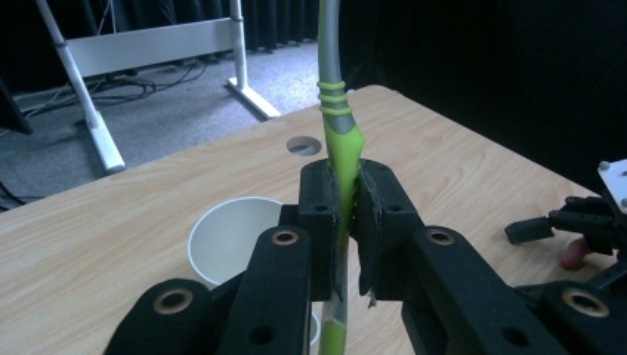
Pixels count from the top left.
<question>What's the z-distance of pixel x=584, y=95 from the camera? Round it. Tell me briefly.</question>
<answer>99 centimetres or so.</answer>
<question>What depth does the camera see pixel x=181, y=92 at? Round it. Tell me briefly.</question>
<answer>Maybe 179 centimetres.</answer>
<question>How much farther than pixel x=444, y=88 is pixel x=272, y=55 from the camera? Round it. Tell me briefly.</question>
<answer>Around 92 centimetres deeper.</answer>
